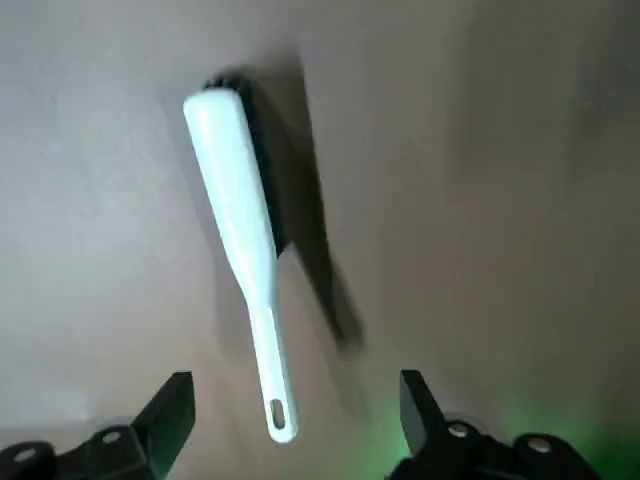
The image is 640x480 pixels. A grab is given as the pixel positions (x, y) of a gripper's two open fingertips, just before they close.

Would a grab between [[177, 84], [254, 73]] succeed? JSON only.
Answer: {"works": false, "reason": "slips"}

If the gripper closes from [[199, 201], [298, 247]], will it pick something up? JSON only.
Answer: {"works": true}

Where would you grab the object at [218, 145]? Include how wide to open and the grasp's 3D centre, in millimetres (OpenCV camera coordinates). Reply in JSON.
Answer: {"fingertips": [[229, 270], [294, 261]], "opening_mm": 53, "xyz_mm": [-47, 19, 308]}

